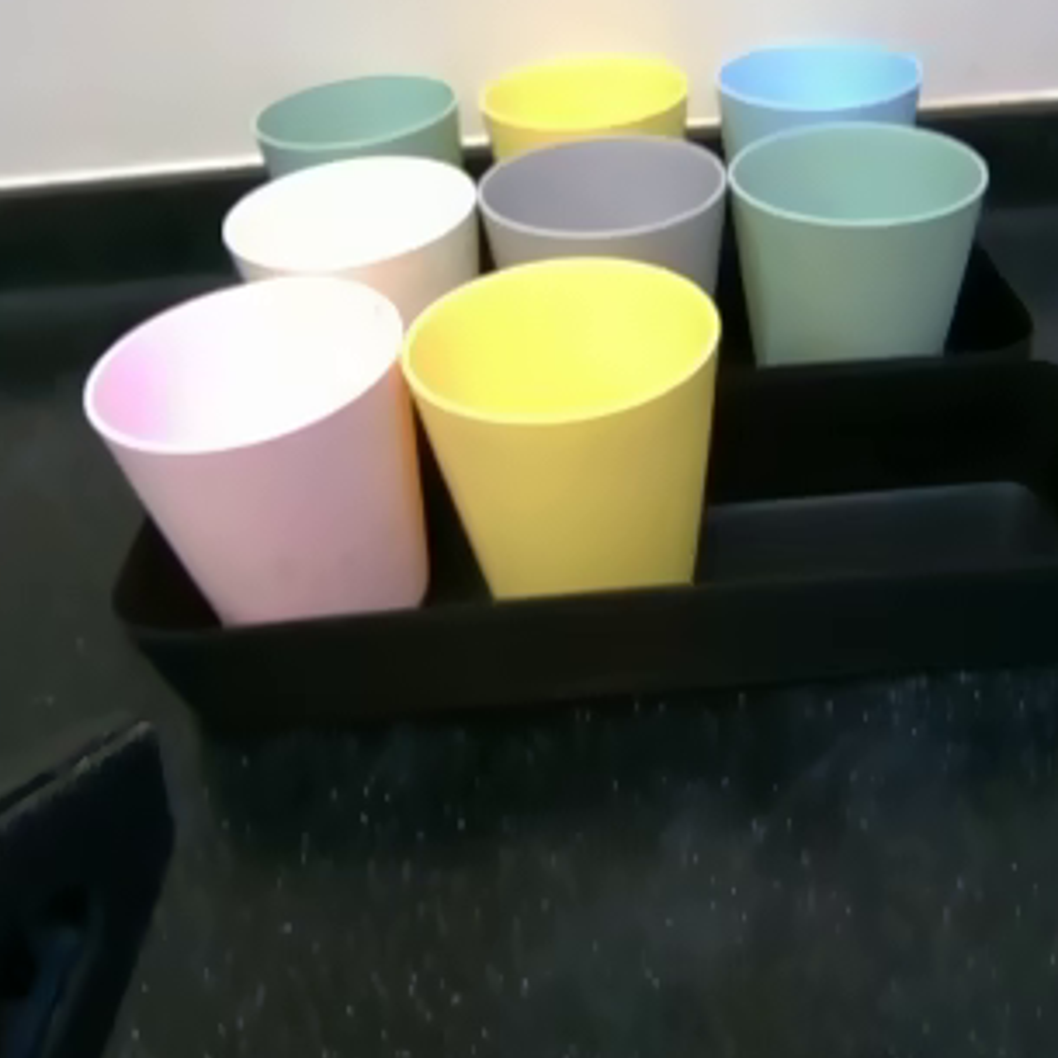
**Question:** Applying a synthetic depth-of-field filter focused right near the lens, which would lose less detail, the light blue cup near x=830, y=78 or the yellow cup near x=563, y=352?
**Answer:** the yellow cup

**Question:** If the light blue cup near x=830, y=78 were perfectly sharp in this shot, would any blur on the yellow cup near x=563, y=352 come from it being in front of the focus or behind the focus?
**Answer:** in front of the focus

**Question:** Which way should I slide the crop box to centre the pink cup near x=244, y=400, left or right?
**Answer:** left

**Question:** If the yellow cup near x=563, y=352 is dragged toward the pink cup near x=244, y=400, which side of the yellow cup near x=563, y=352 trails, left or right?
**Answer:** right

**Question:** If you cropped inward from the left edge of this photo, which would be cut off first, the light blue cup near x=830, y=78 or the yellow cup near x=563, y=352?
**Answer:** the yellow cup

